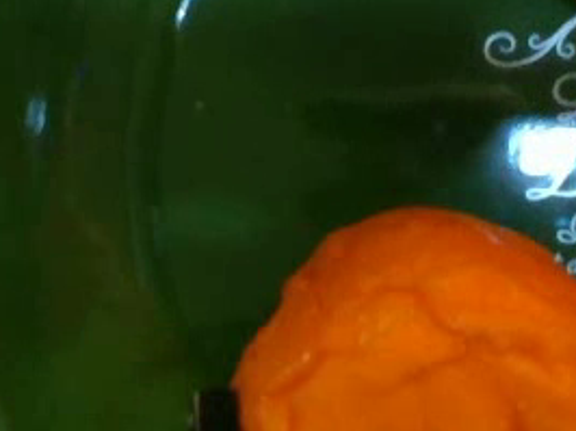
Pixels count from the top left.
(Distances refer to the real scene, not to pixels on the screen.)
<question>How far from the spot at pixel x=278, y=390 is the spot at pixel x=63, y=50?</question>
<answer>Best guess: 0.070 m.</answer>
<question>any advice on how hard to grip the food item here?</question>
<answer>Grip gently, it may squash</answer>
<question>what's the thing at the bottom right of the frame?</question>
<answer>It's a bright orange, wrinkled, rounded piece of what looks like food.</answer>
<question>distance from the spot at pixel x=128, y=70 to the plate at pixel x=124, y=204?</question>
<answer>approx 0.023 m</answer>
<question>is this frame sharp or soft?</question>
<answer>Soft, a bit blurry</answer>
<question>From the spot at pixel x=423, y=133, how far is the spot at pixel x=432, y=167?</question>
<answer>It comes to 0.006 m.</answer>
